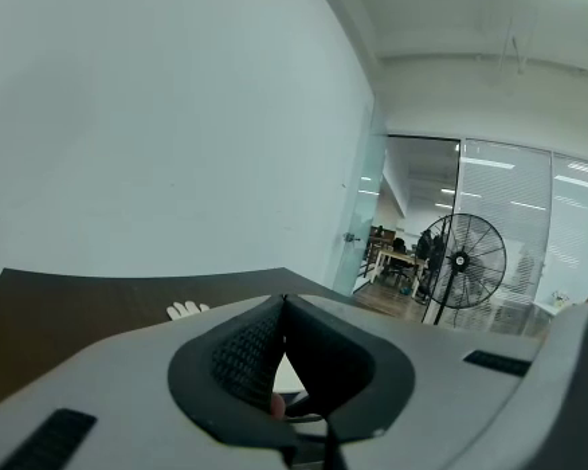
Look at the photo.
Input: I want the one farther from the camera, pixel (274, 58) or pixel (125, 69).
Output: pixel (274, 58)
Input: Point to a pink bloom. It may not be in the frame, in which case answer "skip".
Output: skip
Input: Locate the black pedestal fan with one point. It may not be in the frame, in which case answer "skip".
Output: (459, 263)
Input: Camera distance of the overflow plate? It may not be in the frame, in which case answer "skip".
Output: skip
